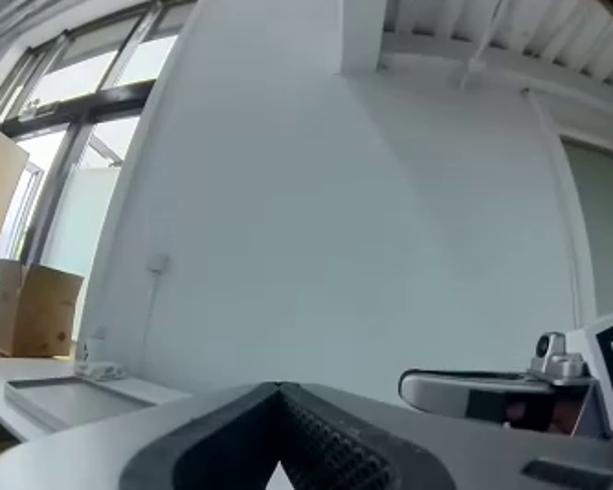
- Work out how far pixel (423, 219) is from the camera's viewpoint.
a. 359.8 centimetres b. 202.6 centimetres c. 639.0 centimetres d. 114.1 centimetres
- d
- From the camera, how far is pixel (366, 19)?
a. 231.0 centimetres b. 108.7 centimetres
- b
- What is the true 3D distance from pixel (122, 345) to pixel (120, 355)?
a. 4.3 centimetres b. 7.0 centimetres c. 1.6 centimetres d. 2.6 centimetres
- a
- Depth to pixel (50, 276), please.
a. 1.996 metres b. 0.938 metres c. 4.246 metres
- b
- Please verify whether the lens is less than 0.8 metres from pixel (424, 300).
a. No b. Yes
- a
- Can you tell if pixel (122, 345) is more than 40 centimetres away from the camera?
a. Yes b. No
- a
